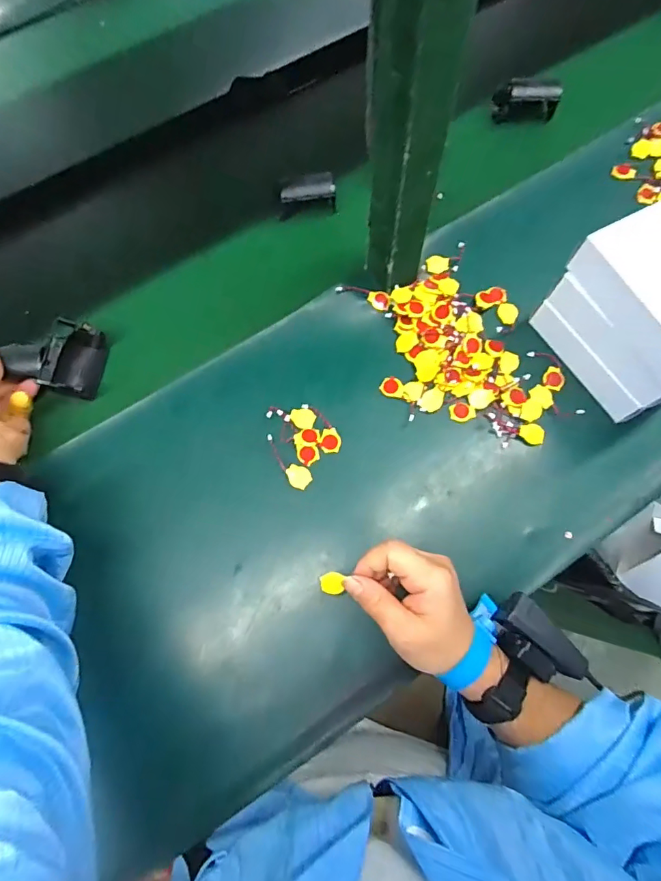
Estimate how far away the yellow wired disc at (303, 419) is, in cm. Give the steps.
Opposite edges: (289, 418), (316, 418)
True size: about 2.7 cm
Apparent size = 316 - 289 = 27 px
Focal length: about 470 px
Depth = focal length * true size / apparent size = 470 * 2.7 / 27 = 47.0 cm
